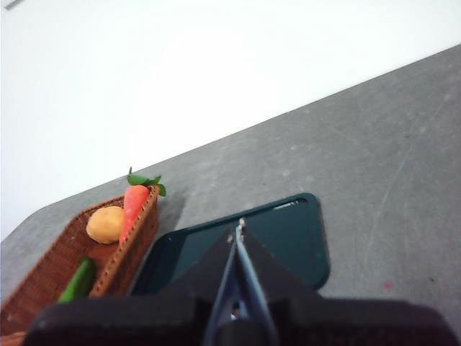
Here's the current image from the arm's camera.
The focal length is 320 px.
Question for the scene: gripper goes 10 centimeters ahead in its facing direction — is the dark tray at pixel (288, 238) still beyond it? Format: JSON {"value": true}
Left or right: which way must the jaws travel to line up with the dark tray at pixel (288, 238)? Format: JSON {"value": "right"}
